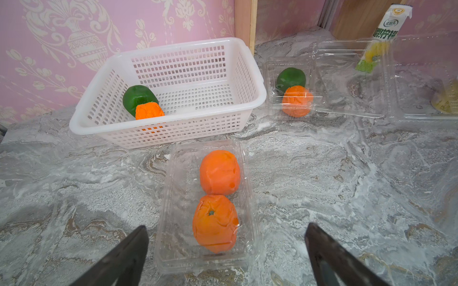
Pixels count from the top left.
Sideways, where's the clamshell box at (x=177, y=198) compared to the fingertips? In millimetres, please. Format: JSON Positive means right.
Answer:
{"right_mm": -93}
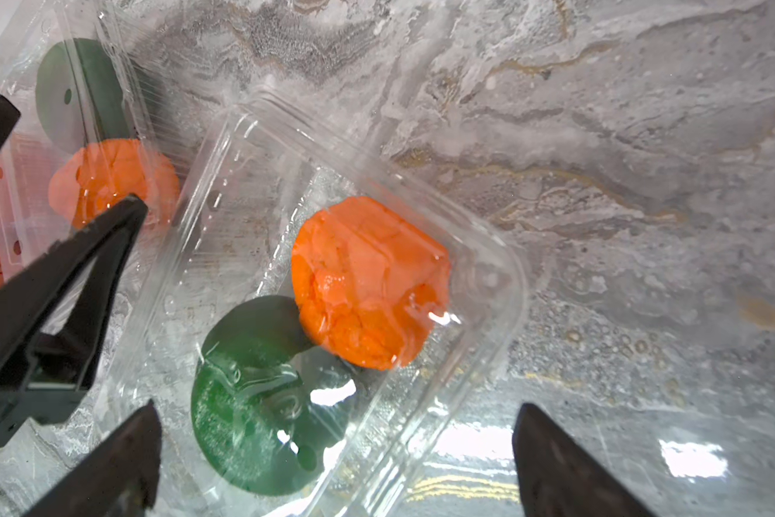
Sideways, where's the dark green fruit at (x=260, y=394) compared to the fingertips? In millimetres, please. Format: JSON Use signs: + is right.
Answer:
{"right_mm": -26}
